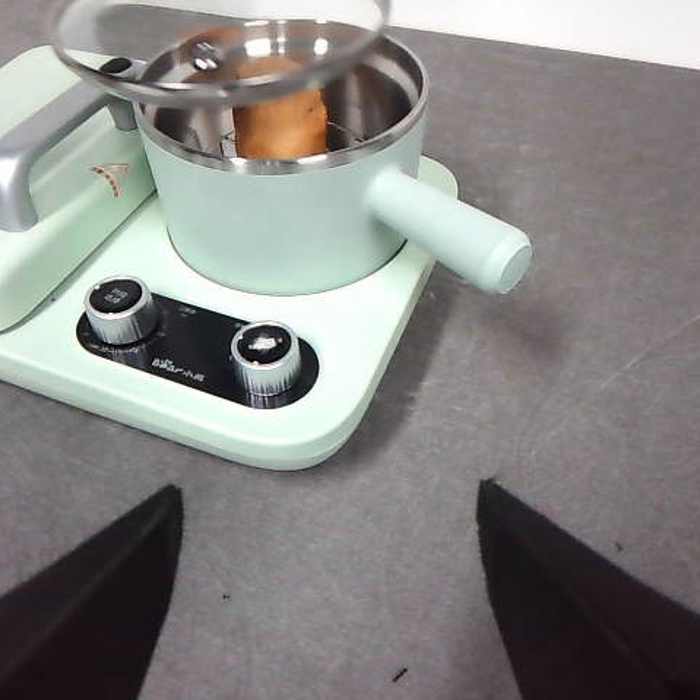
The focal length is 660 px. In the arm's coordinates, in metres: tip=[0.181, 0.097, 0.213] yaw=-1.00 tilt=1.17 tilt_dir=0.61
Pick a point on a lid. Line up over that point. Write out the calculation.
Lid: pixel (208, 50)
Where the gripper would land: below the image
Offset right in the image: about -0.075 m
Offset up in the image: about 0.331 m
Image right, in the arm's axes = (cos(yaw), sin(yaw)) = (cos(-1.00), sin(-1.00)) = (0.540, -0.841)
Image up, in the arm's axes = (-sin(yaw), cos(yaw)) = (0.841, 0.540)
Move = offset right * image right + offset up * image up = -0.075 * (0.540, -0.841) + 0.331 * (0.841, 0.540) = (0.238, 0.242) m
Goal = tip + move = (0.181, 0.097) + (0.238, 0.242) = (0.419, 0.339) m
Distance to move = sqrt(0.238^2 + 0.242^2) = 0.339 m
Already lined up (within 0.02 m)? 0.339 >= 0.02, so no
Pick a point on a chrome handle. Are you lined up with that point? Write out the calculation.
Chrome handle: pixel (13, 155)
Where the gripper would land: below the image
Offset right in the image: about -0.167 m
Offset up in the image: about 0.244 m
Image right, in the arm's axes = (cos(yaw), sin(yaw)) = (cos(-1.00), sin(-1.00)) = (0.540, -0.841)
Image up, in the arm's axes = (-sin(yaw), cos(yaw)) = (0.841, 0.540)
Move = offset right * image right + offset up * image up = -0.167 * (0.540, -0.841) + 0.244 * (0.841, 0.540) = (0.115, 0.272) m
Goal = tip + move = (0.181, 0.097) + (0.115, 0.272) = (0.296, 0.369) m
Distance to move = sqrt(0.115^2 + 0.272^2) = 0.295 m
Lined up (within 0.02 m)? 0.295 >= 0.02, so no
